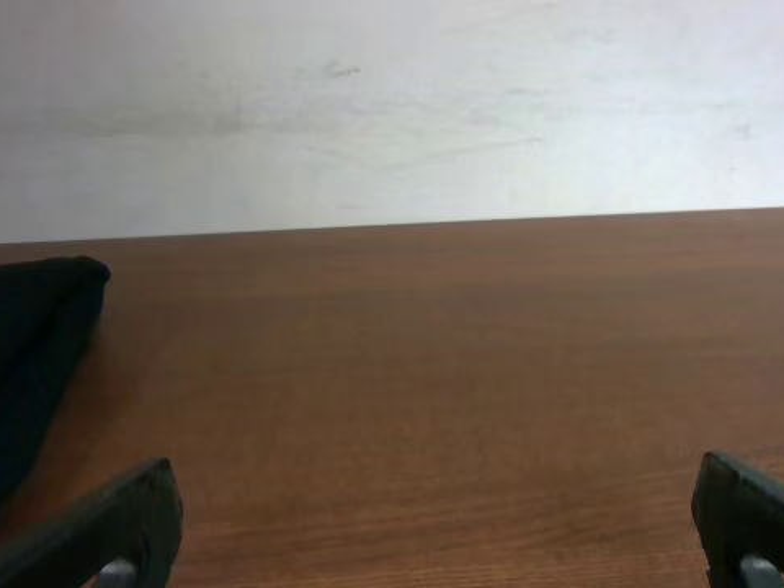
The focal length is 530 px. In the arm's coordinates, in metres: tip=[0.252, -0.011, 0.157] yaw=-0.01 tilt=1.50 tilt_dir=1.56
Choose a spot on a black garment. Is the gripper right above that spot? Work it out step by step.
Black garment: at (5, 316)
Where the gripper would land: below the image
Offset right in the image ≈ -0.270 m
Offset up in the image ≈ 0.209 m
Image right, in the arm's axes = (cos(yaw), sin(yaw)) = (cos(-0.01), sin(-0.01)) = (1.000, -0.010)
Image up, in the arm's axes = (-sin(yaw), cos(yaw)) = (0.010, 1.000)
Move = offset right * image right + offset up * image up = -0.270 * (1.000, -0.010) + 0.209 * (0.010, 1.000) = (-0.268, 0.212) m
New position = tip + move = (0.252, -0.011) + (-0.268, 0.212) = (-0.016, 0.201) m
Length of the move = sqrt((-0.268)^2 + 0.212^2) = 0.342 m
Lined up (within 0.02 m)? 0.342 >= 0.02, so no
